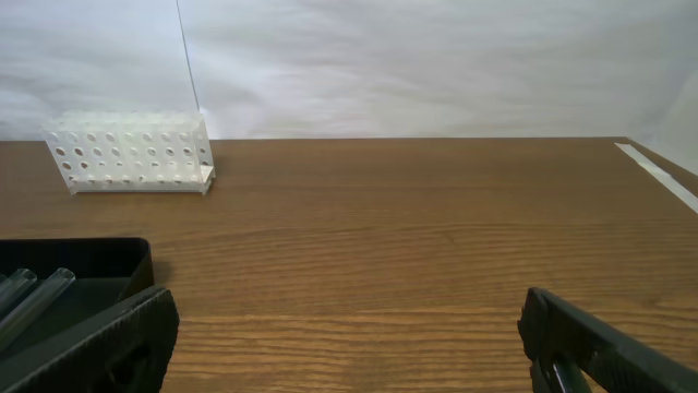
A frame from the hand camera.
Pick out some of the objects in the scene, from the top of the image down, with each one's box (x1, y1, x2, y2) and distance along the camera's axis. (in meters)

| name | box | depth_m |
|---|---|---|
| white test tube rack | [44, 112, 215, 194] | 0.422 |
| black plastic tray | [0, 238, 154, 361] | 0.328 |
| clear test tube | [0, 267, 75, 352] | 0.303 |
| clear test tube | [0, 269, 37, 314] | 0.317 |

